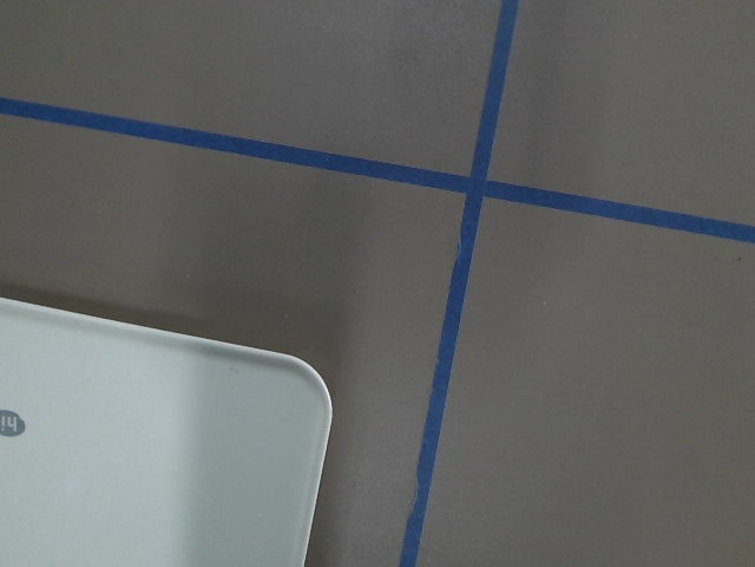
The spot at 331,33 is 0.0 centimetres above the work surface.
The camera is 34.0 centimetres above the work surface.
